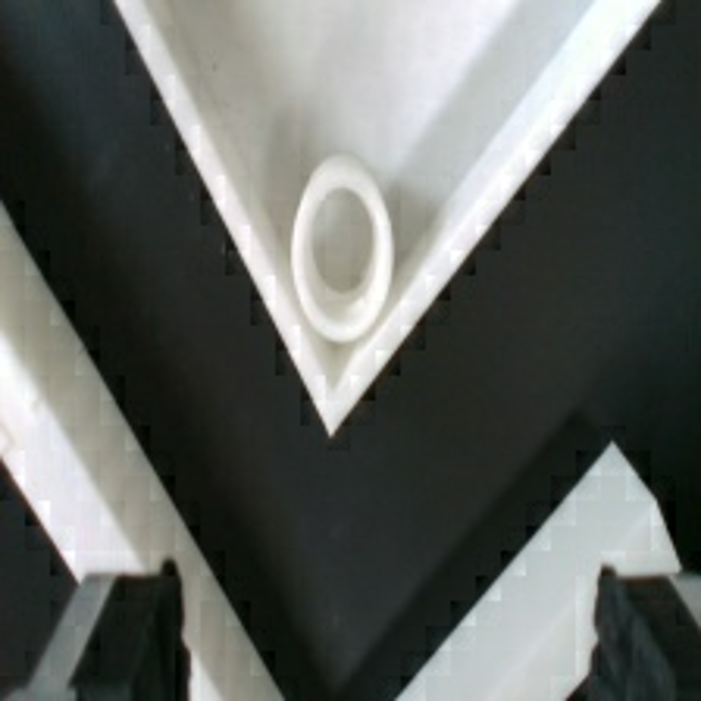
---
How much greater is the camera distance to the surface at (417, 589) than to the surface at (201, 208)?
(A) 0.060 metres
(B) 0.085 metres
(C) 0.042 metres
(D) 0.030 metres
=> D
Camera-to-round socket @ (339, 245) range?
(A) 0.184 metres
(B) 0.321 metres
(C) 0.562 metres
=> A
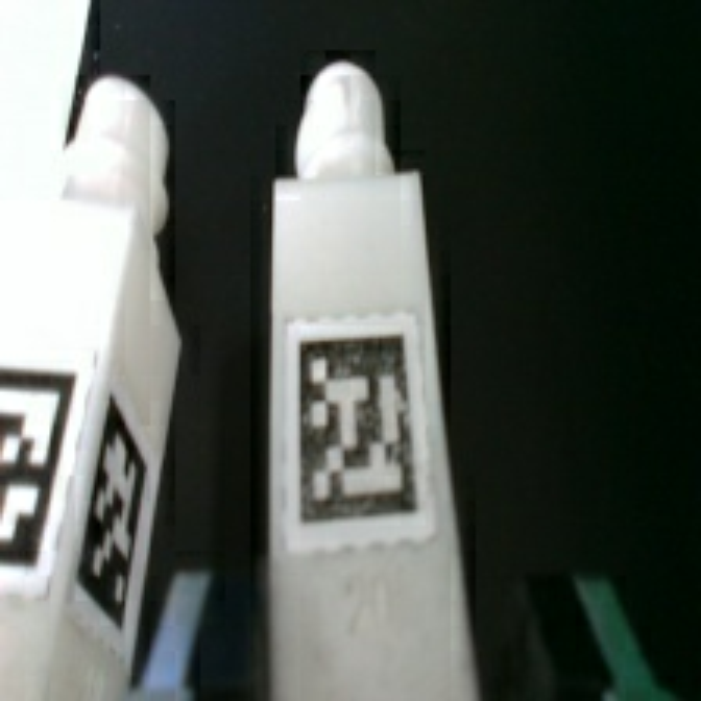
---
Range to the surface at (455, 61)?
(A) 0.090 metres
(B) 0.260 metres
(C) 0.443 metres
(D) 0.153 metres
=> D
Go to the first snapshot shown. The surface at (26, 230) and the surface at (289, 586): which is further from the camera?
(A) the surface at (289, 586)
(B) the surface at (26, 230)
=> A
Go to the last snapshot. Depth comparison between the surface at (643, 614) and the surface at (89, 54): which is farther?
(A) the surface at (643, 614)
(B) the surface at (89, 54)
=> B
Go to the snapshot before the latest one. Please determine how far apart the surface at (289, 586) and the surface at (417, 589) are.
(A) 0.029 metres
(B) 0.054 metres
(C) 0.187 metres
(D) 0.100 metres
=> B
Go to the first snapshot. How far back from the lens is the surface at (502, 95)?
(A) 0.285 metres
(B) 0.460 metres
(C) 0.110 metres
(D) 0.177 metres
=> D
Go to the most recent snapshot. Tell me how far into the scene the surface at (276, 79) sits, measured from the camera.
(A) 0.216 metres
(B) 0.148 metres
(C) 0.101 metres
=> B
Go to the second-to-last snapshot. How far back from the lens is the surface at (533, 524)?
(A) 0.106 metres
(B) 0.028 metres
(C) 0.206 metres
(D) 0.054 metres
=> C
